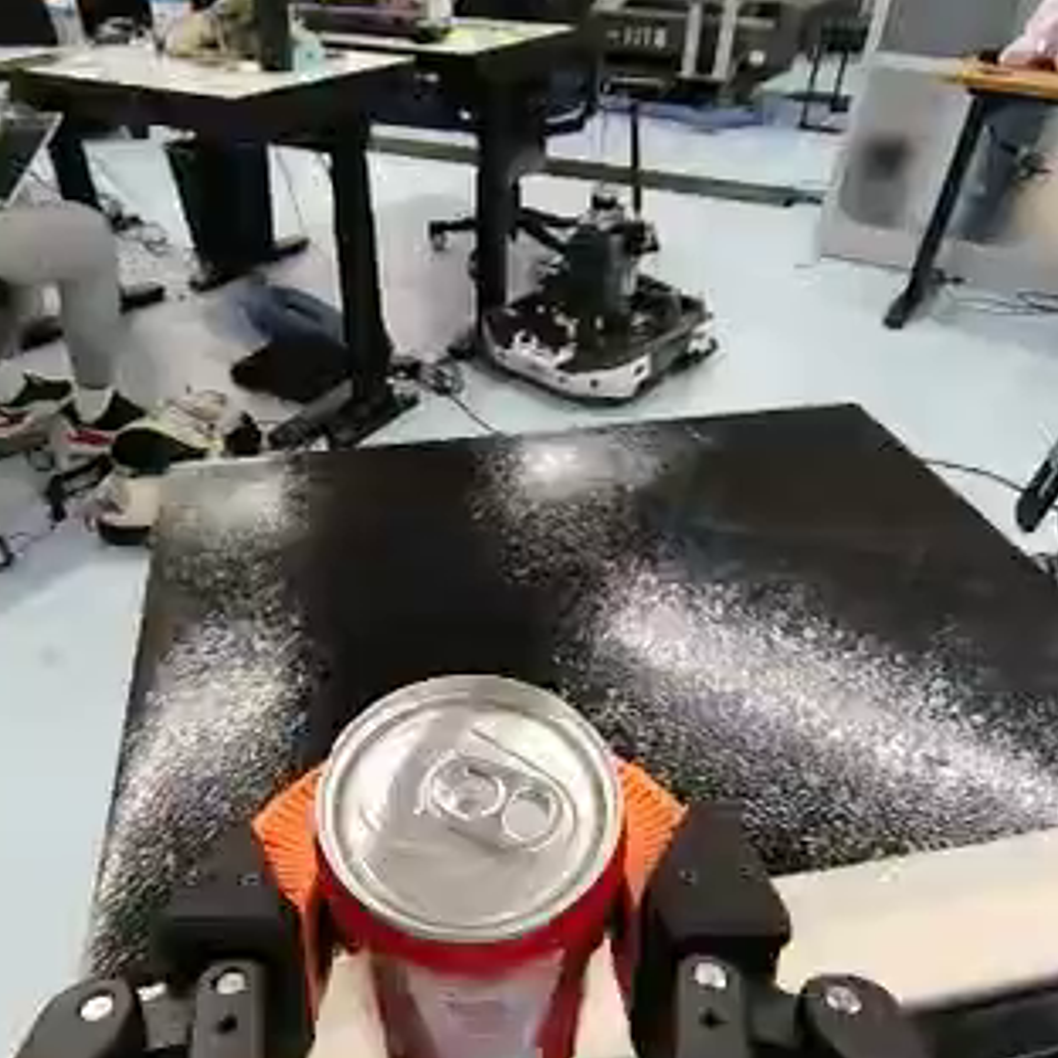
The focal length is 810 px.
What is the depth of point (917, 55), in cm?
258.5
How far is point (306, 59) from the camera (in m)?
1.712
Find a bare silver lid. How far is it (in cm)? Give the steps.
Pixel: (466, 808)
Edge pixels: (317, 808), (618, 808)
Span in pixels = 618 − 317 = 301 px
Real span ≈ 5.7 cm
Depth = focal length × real span ÷ span in pixels = 810 × 5.7 ÷ 301 = 15.3 cm
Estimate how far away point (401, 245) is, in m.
3.351
